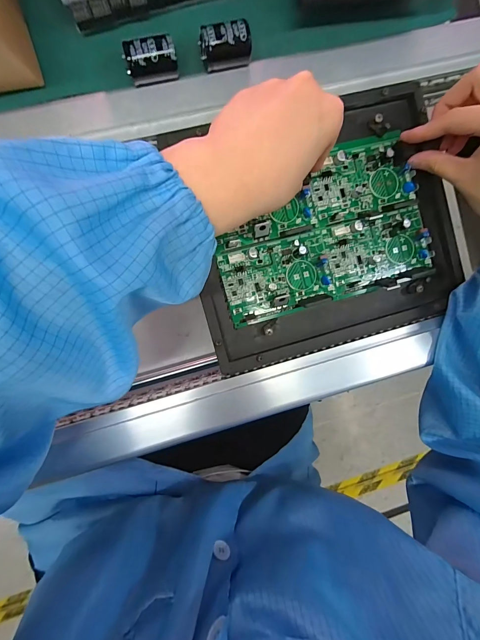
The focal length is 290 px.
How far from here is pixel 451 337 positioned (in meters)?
0.295

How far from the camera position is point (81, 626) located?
18.5 cm

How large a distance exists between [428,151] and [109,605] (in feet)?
1.498

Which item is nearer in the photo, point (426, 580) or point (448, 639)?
point (448, 639)

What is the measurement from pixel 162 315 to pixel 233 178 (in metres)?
0.242

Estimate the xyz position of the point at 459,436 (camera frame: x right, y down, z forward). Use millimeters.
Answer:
(223, 118, 294)

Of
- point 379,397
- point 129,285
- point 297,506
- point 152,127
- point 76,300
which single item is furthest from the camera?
point 379,397

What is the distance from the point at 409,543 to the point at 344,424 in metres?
0.898

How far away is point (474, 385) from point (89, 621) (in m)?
0.380

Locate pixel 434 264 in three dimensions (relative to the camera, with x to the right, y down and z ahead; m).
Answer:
(0.206, -0.059, 0.311)

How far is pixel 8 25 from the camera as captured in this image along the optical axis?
0.220 m

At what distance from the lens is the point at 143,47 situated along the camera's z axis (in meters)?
0.248

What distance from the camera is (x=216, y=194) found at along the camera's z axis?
161 mm

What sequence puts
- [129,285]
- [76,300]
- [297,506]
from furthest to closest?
[297,506] > [76,300] > [129,285]

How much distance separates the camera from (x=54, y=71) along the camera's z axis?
26.8 centimetres

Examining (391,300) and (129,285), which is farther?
(391,300)

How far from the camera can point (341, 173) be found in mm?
299

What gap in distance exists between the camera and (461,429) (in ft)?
0.953

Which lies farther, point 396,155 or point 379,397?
point 379,397

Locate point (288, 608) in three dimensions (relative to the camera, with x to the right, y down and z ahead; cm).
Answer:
(3.4, 20.2, 20.1)

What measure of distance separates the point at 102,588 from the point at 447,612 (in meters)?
0.248

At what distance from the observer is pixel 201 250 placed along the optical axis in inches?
6.49

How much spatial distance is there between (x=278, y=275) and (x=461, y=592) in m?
0.281
